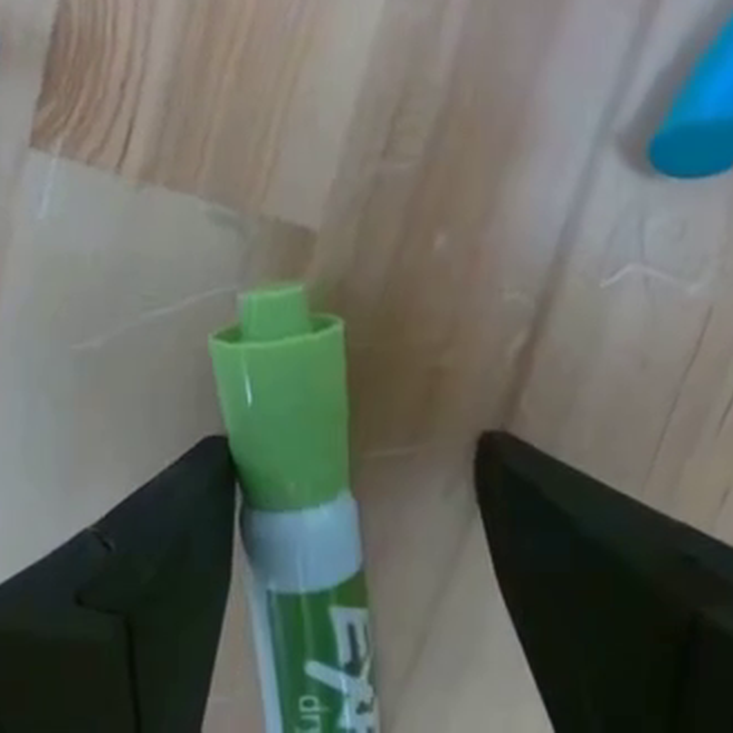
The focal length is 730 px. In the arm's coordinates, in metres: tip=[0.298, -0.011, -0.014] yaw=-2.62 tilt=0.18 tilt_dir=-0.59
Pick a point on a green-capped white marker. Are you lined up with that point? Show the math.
Green-capped white marker: at (300, 515)
Spot straight below the gripper: (356, 458)
Gap right in the picture ≈ -0.008 m
Gap up in the picture ≈ -0.004 m
Picture right, in the arm's axes = (cos(yaw), sin(yaw)) = (cos(-2.62), sin(-2.62)) = (-0.867, -0.498)
Picture up, in the arm's axes = (-sin(yaw), cos(yaw)) = (0.498, -0.867)
Move = gap right × picture right + gap up × picture up = -0.008 × (-0.867, -0.498) + (-0.004) × (0.498, -0.867) = (0.005, 0.007) m
Target = tip + move = (0.298, -0.011) + (0.005, 0.007) = (0.303, -0.004) m
Distance to move = √(0.005² + 0.007²) = 0.009 m
Lined up (within 0.02 m)? 0.009 < 0.02, so yes
